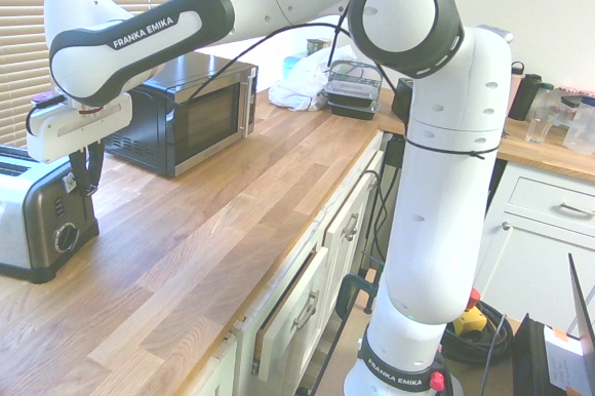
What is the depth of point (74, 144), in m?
0.67
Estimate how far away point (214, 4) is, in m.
0.46
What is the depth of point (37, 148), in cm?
61.5
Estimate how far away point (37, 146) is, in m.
0.61
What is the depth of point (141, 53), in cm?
48.7
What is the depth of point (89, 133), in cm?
69.2
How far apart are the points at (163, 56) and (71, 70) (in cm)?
11.8
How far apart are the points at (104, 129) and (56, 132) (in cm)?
9.9
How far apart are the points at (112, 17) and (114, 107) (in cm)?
19.4
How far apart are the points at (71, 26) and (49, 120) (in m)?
0.14
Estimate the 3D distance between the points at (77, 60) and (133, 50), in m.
0.07
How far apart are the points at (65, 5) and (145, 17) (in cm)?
17.5
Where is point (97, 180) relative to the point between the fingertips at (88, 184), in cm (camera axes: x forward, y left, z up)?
0.3, -1.6, 0.8
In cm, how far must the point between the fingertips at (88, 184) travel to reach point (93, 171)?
2.6
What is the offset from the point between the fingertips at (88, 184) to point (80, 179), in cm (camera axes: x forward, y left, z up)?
-3.2, 0.0, 1.1
